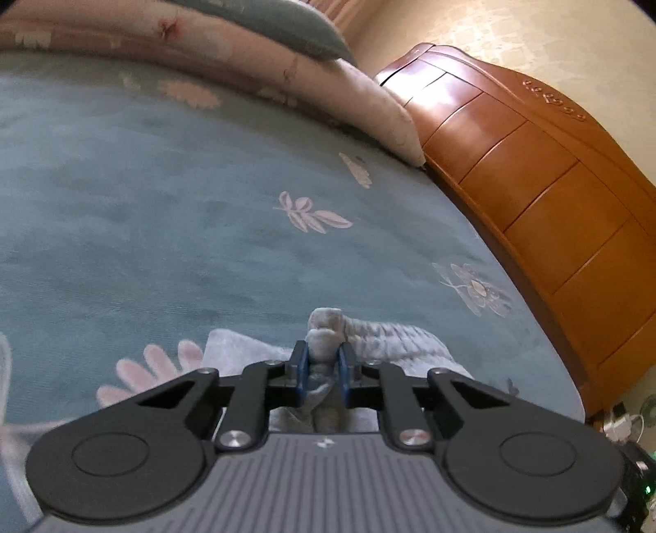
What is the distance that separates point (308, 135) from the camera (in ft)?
2.04

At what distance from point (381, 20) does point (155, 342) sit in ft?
7.50

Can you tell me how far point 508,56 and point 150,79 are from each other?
1338mm

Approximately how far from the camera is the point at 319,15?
2.021ft

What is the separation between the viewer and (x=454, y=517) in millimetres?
36

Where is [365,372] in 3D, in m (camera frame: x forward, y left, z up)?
(0.099, -0.014, -0.033)

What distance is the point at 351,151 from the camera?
27.97 inches

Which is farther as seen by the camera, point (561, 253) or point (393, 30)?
point (393, 30)

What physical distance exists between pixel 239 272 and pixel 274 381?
0.17 metres

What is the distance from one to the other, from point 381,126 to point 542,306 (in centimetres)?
69.3

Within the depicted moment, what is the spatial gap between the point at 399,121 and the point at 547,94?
23.37 inches

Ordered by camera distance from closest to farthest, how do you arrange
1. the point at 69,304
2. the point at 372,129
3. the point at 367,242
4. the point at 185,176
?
the point at 69,304 < the point at 185,176 < the point at 367,242 < the point at 372,129

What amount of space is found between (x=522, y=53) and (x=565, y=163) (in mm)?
629

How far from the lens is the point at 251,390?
0.263 feet

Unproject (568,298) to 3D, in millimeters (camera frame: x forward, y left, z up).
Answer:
(621, -647, -64)

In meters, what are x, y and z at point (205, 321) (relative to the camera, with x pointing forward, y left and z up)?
(0.205, 0.085, -0.033)

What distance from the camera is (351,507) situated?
0.131 feet

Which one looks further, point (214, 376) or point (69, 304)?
point (69, 304)

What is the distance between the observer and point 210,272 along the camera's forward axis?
23.8cm

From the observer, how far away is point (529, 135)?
2.523 feet

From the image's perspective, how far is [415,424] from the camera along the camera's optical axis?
6.4 cm

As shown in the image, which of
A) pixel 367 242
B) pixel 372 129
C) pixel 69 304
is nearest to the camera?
pixel 69 304

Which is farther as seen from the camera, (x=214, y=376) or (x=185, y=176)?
(x=185, y=176)
